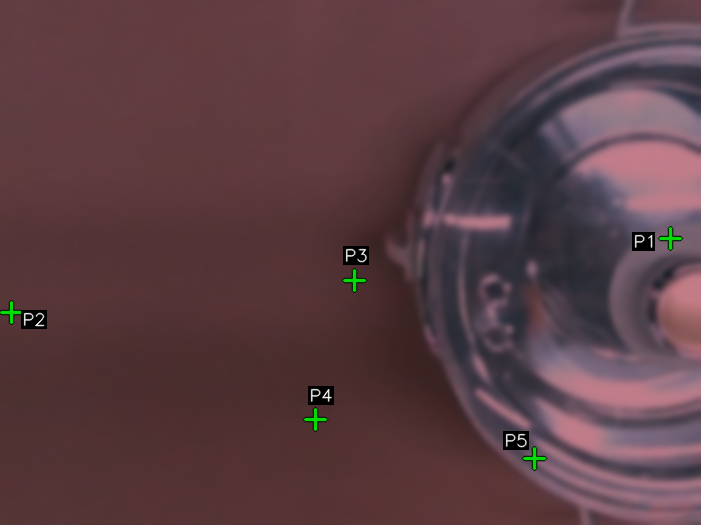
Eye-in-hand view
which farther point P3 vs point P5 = point P3
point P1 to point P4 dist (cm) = 28.2
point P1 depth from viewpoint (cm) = 43.8
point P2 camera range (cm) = 65.5
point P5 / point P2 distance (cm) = 34.1
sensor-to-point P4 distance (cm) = 64.2
